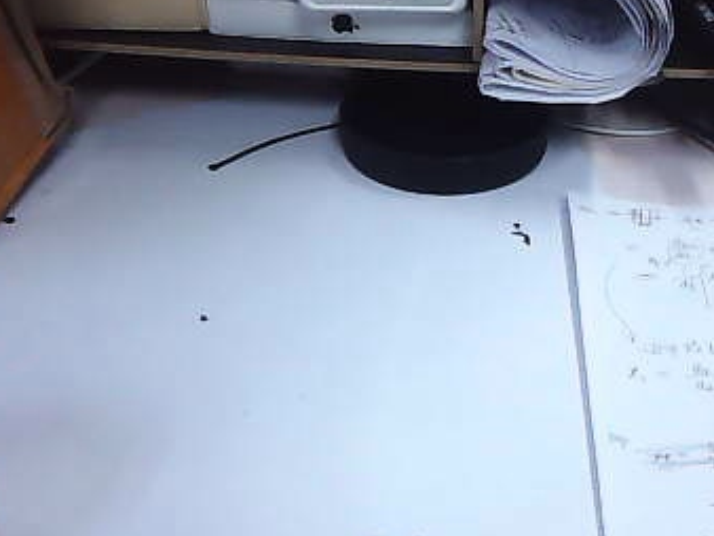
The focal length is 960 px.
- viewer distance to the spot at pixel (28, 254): 39.9 centimetres
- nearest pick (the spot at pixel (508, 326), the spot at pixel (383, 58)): the spot at pixel (508, 326)
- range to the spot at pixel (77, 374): 34.1 centimetres
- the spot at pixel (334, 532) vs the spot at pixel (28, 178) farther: the spot at pixel (28, 178)
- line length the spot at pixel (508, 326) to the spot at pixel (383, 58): 15.7 centimetres
